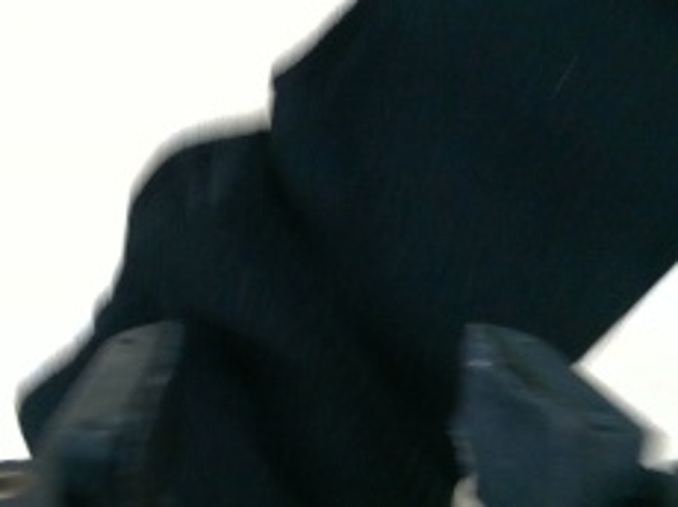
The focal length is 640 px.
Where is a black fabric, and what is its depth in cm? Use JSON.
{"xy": [532, 128], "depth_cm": 12.0}
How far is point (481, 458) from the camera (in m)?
0.090
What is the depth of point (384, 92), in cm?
13.3
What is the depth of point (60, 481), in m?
0.068
